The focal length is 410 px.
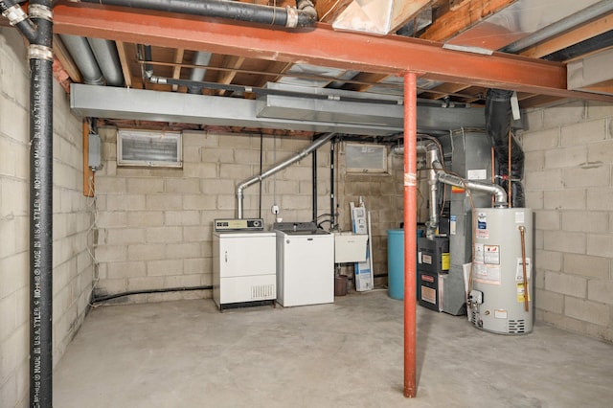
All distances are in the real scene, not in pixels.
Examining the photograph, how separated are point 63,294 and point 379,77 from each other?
2937mm

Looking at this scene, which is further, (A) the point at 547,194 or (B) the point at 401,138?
(B) the point at 401,138

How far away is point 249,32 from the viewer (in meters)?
2.13

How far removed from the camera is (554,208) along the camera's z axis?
149 inches

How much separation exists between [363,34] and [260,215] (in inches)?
118

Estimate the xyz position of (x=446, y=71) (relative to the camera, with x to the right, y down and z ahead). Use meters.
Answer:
(0.88, -0.83, 2.55)

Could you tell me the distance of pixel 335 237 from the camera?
4887 millimetres

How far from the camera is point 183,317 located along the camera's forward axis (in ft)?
13.2

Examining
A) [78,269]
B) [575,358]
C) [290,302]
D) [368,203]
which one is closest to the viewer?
[575,358]

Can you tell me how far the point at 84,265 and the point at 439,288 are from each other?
141 inches

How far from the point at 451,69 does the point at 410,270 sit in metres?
1.29

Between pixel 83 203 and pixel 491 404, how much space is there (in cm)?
375

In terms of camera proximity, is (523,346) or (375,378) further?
(523,346)

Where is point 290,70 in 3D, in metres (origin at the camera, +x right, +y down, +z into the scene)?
(-0.12, -0.99, 3.01)

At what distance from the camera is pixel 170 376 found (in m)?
2.68

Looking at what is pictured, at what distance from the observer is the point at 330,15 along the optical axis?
2166 millimetres

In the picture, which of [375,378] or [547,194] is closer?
[375,378]

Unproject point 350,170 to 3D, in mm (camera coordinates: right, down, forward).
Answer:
(578, -438, 5395)

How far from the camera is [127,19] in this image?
1.93 m

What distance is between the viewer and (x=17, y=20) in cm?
164

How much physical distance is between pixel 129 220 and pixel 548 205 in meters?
4.29

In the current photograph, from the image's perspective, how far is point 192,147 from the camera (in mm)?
4715

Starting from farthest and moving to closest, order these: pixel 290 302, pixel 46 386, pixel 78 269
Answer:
pixel 290 302 → pixel 78 269 → pixel 46 386
